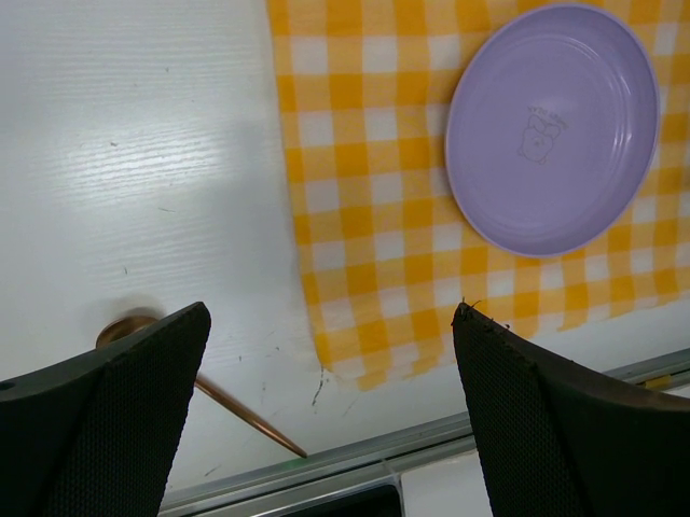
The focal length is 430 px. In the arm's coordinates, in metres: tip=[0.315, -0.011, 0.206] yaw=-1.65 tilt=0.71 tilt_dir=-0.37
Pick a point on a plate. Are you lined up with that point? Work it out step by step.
Plate: pixel (552, 127)
Going straight down, the gripper lands at: (280, 233)
Offset right in the picture: about 0.234 m
Offset up in the picture: about 0.087 m
Picture right, in the arm's axes = (cos(yaw), sin(yaw)) = (cos(-1.65), sin(-1.65)) = (-0.079, -0.997)
Picture up, in the arm's axes = (-sin(yaw), cos(yaw)) = (0.997, -0.079)
Move = offset right * picture right + offset up * picture up = 0.234 * (-0.079, -0.997) + 0.087 * (0.997, -0.079) = (0.068, -0.240) m
Target = tip + move = (0.315, -0.011) + (0.068, -0.240) = (0.383, -0.251) m
Distance to move = sqrt(0.068^2 + (-0.240)^2) = 0.249 m
Lined up (within 0.02 m)? 0.249 >= 0.02, so no
